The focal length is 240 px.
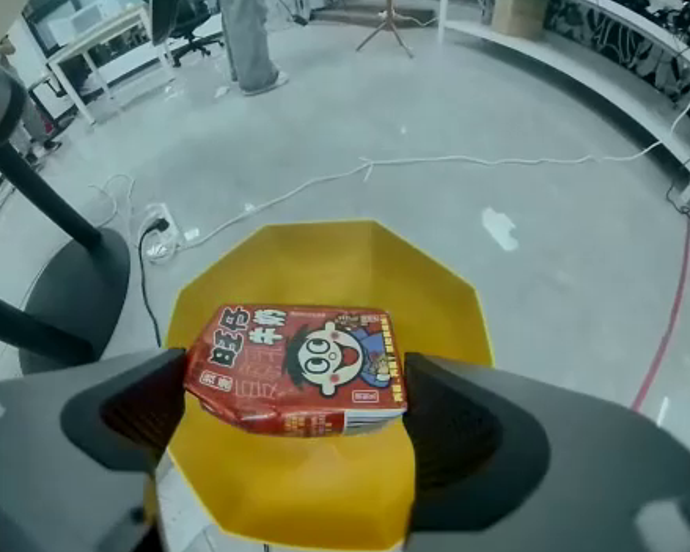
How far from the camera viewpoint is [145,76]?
1679mm

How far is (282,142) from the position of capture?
69.8 centimetres

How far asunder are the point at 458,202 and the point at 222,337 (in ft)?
1.998

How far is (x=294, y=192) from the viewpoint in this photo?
584 millimetres

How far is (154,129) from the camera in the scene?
84.9 centimetres

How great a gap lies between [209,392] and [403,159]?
704 millimetres

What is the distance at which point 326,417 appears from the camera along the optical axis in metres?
0.095

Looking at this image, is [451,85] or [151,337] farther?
[451,85]

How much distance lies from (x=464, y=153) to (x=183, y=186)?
0.895 m

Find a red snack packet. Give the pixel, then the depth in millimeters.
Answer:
[297,370], 103 millimeters

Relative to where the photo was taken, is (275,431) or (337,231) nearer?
(275,431)

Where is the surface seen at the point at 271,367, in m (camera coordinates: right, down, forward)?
(-0.031, 0.041, 0.101)

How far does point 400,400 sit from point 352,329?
0.038 m

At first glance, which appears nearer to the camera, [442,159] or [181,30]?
[442,159]

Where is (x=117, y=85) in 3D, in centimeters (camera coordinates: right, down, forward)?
(-323.0, -274.5, 179.6)

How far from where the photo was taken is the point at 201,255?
49.9 cm

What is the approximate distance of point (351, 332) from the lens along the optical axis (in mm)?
115

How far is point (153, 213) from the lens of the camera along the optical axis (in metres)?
0.560

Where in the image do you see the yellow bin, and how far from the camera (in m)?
[332, 257], 0.221 m
